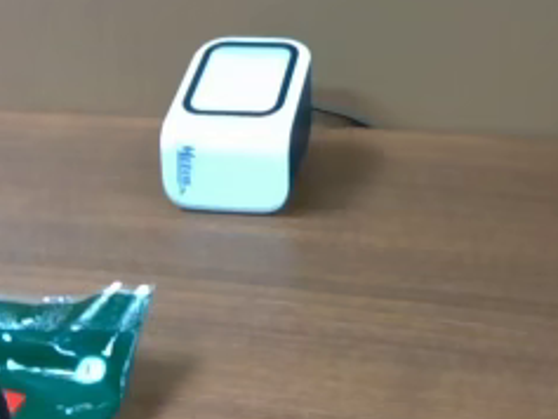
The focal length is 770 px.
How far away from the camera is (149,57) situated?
673 millimetres

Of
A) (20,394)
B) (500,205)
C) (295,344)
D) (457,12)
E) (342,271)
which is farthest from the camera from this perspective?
(457,12)

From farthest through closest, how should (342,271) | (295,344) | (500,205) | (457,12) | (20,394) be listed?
1. (457,12)
2. (500,205)
3. (342,271)
4. (295,344)
5. (20,394)

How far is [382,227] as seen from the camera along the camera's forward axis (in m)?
0.506

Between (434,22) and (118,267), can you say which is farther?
(434,22)

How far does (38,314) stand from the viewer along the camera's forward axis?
406 mm

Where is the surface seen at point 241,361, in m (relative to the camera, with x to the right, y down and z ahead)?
(-0.017, 0.076, 0.402)

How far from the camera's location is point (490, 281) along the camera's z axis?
1.450 ft

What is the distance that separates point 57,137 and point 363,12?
282 mm

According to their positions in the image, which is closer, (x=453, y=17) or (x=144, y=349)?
(x=144, y=349)

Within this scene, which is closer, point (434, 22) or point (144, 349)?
point (144, 349)

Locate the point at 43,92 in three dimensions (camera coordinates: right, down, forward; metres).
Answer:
(-0.211, -0.108, 0.723)

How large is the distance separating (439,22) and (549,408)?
0.335 m

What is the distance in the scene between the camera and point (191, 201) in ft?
1.765

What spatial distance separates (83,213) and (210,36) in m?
0.190

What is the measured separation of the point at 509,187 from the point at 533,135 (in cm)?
9.3

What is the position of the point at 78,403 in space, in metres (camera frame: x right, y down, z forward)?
(-0.087, 0.085, 0.363)

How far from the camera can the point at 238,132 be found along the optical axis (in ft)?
1.687

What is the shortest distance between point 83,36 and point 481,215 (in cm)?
38.4

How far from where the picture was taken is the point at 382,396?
0.370 m

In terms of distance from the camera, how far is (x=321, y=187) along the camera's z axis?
563 millimetres

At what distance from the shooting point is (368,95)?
2.078ft

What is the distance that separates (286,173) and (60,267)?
5.97 inches
